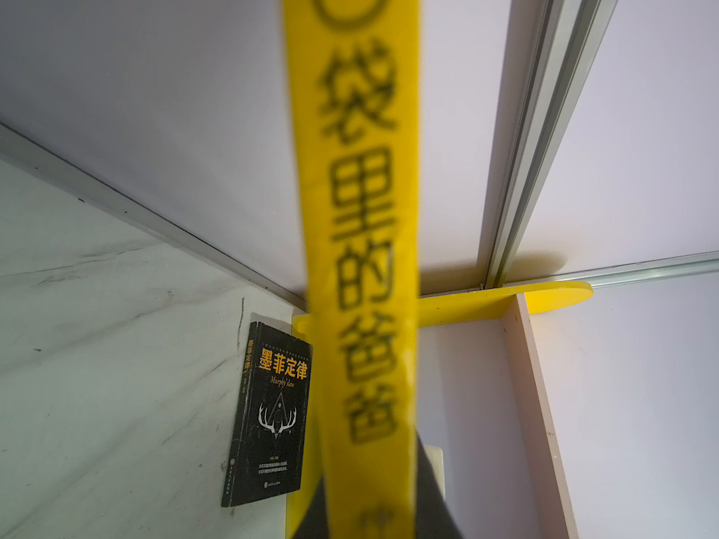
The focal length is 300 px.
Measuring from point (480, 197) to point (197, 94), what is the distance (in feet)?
0.963

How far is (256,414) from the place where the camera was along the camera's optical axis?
0.431m

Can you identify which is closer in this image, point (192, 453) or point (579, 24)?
point (579, 24)

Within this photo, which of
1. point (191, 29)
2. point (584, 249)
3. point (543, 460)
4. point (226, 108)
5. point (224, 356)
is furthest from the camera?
point (584, 249)

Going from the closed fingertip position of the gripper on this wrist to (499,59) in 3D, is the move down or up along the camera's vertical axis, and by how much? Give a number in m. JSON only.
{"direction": "up", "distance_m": 0.187}

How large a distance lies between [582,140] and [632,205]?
187 millimetres

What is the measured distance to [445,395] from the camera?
0.641 metres

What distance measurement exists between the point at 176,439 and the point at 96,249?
189 millimetres

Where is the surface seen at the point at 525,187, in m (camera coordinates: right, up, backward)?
(0.169, 0.078, -0.295)

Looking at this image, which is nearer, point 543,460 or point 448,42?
point 448,42

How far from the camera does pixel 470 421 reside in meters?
0.615

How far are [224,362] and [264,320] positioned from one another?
10.4cm

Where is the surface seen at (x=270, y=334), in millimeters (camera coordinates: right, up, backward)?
(-135, -94, -483)

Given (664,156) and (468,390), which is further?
(468,390)

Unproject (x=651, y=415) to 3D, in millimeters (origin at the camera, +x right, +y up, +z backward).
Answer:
(546, -255, -534)

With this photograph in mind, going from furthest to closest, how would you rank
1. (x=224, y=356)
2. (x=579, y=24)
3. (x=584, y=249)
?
(x=584, y=249)
(x=224, y=356)
(x=579, y=24)

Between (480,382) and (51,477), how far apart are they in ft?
2.042

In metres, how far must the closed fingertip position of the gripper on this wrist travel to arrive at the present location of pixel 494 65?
0.235

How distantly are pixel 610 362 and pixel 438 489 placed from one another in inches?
28.02

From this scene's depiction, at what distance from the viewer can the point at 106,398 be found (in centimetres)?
27.2

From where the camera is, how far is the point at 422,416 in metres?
0.643

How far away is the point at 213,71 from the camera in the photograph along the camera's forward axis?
0.703ft

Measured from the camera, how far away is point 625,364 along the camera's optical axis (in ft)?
1.853

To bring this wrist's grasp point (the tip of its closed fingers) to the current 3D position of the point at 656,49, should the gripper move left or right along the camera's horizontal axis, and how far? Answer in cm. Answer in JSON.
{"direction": "right", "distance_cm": 19.7}

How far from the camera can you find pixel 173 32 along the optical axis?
192 millimetres

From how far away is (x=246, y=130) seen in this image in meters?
0.261

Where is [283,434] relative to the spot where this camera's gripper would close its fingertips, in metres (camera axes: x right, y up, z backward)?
(-0.118, -0.184, -0.378)
